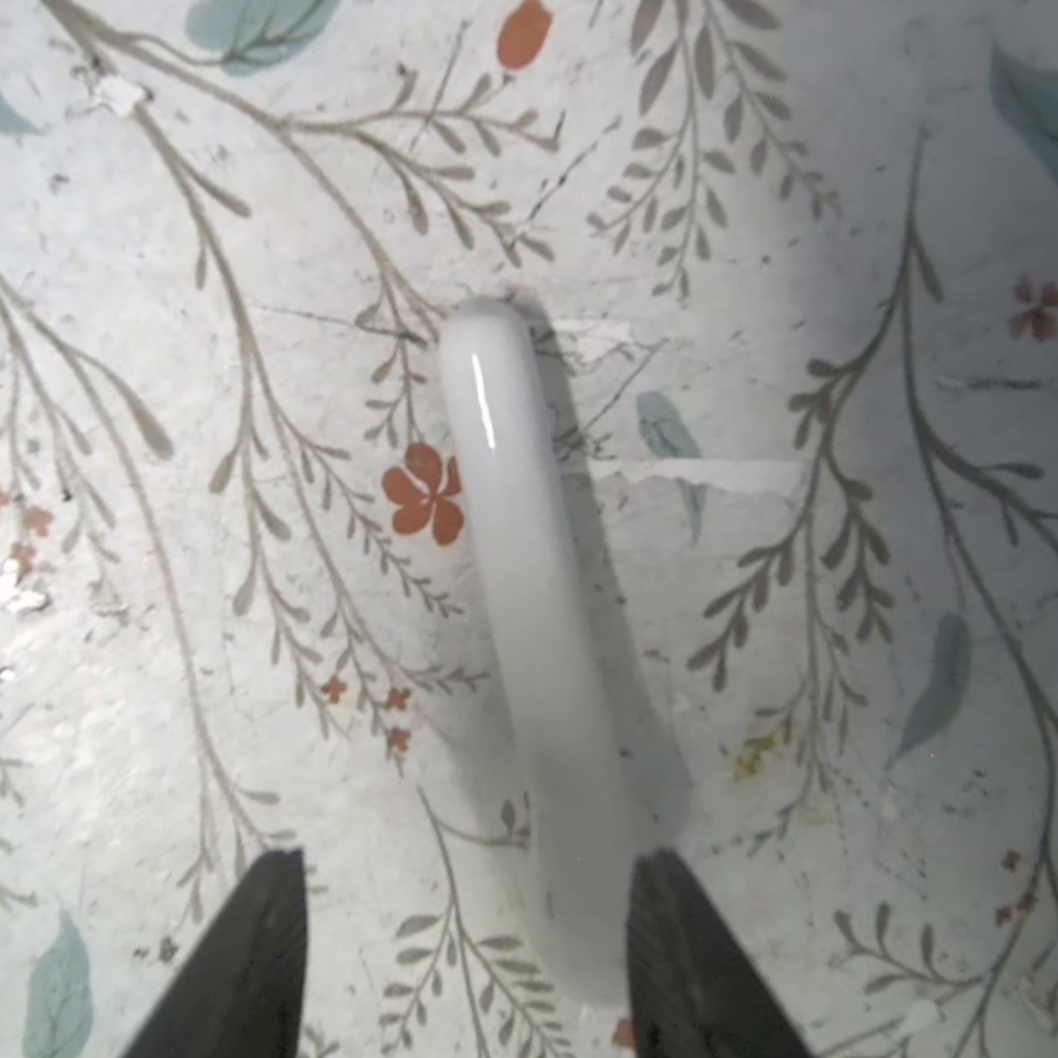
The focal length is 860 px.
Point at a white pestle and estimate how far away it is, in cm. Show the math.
Pixel: (580, 950)
Edge pixels: (495, 303), (607, 1002)
Size in pixels = √((607 - 495)² + (1002 - 303)²) = 708 px
Real size ≈ 11.4 cm
Distance = focal length · real size / size in pixels = 860 · 11.4 / 708 = 13.8 cm
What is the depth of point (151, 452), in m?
0.122
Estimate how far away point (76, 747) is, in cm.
12.8
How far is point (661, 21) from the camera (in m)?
0.122
